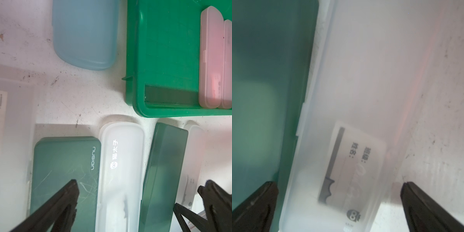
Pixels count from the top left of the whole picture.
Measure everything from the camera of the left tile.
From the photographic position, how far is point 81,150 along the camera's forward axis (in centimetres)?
16.7

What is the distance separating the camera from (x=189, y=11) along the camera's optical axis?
0.248 metres

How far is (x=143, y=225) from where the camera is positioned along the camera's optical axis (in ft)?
0.709

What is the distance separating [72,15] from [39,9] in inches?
1.38

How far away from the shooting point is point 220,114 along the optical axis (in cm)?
21.9

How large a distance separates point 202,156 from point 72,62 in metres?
0.336

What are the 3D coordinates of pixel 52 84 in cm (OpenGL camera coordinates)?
(-7.3, 3.5, -17.1)

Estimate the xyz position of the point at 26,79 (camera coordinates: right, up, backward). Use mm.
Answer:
(-95, 38, -162)

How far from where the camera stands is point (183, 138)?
0.769 feet

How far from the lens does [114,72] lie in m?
0.199

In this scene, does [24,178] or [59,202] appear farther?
[24,178]

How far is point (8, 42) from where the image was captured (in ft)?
0.509

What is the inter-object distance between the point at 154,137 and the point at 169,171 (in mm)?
67

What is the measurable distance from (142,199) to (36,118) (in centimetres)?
20.0

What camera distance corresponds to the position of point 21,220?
0.504 feet

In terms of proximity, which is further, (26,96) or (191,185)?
(191,185)

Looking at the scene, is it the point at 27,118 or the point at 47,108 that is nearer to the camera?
the point at 27,118

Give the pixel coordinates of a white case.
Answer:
(121, 160)
